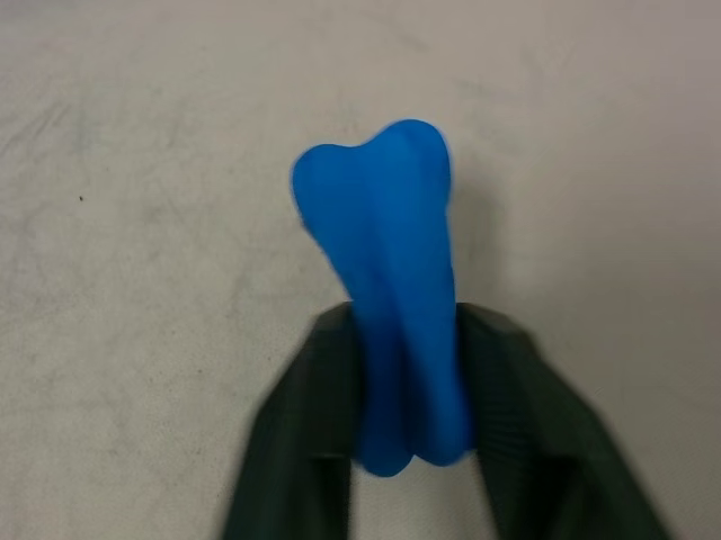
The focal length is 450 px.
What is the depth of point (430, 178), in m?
0.09
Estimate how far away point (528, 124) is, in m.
0.15
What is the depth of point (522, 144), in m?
0.15
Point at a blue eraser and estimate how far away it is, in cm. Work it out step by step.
Pixel: (372, 199)
Opposite edges: (364, 144), (440, 464)
Span in pixels = √((440 - 364)² + (464 - 144)²) = 329 px
Real span ≈ 6.6 cm
Depth = focal length × real span / span in pixels = 450 × 6.6 / 329 = 9.0 cm
